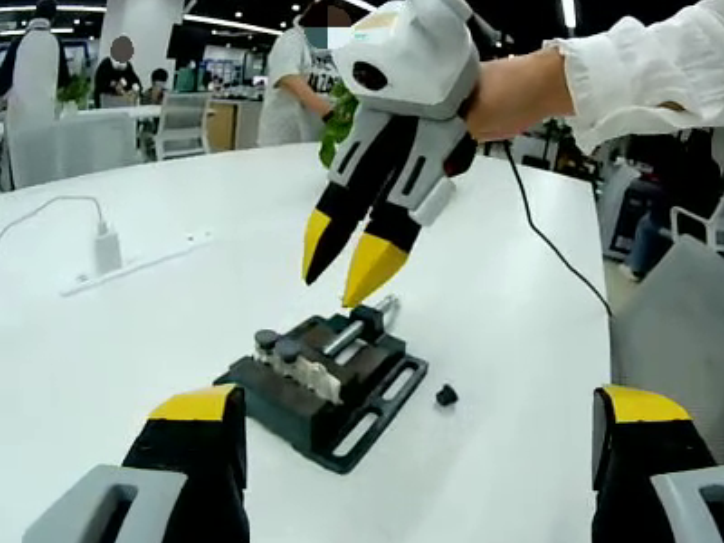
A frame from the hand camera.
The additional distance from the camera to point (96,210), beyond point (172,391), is 34cm.
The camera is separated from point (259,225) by 66cm.
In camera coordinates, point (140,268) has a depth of 46cm.
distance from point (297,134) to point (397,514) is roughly 163cm
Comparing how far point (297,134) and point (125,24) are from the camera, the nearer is point (297,134).
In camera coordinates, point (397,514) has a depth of 21cm.
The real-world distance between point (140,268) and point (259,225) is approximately 24cm.
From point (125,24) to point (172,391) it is 632cm.
